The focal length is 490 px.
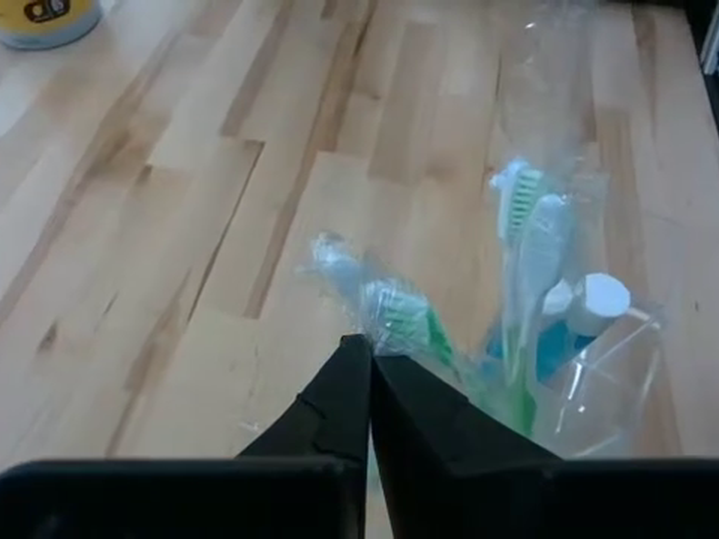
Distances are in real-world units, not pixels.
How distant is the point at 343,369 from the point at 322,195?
0.29m

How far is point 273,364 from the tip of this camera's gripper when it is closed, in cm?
19.8

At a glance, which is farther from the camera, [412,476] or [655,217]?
[655,217]

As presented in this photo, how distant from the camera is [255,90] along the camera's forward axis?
42.8 cm

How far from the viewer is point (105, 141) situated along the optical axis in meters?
0.39

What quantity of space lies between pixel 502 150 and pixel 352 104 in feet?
0.43

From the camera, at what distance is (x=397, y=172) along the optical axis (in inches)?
15.07

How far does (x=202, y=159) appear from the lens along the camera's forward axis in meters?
0.38

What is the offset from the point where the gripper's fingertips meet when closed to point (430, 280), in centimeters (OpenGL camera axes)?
(4.5, 1.2, -22.3)

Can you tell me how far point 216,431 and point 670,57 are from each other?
51.5cm

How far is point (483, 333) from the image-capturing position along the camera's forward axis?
0.31 m

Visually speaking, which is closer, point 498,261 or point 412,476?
point 412,476

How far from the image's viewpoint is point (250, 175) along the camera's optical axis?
14.78 inches

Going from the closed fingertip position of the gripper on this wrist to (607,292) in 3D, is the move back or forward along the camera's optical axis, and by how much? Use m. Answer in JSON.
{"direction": "forward", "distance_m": 0.119}

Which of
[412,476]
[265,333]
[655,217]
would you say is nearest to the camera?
[412,476]

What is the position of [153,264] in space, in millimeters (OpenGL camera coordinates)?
(-144, 4, -328)

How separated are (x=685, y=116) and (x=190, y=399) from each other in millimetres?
456

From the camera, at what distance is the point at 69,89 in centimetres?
42.2

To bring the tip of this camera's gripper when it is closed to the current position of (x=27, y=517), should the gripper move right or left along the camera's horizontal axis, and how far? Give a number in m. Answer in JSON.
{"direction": "left", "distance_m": 0.027}

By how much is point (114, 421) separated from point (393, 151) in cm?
27.9

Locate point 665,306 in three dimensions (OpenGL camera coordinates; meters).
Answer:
(0.200, -0.024, -0.331)

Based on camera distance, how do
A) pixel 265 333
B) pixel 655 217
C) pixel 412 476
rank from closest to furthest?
pixel 412 476, pixel 265 333, pixel 655 217

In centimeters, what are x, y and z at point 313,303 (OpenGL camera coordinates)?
(-3.1, -2.2, -32.0)

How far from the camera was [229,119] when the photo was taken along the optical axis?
0.41 metres

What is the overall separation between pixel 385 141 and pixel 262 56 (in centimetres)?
15.9

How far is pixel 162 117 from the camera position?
0.41 m

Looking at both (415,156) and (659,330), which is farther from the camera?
(415,156)
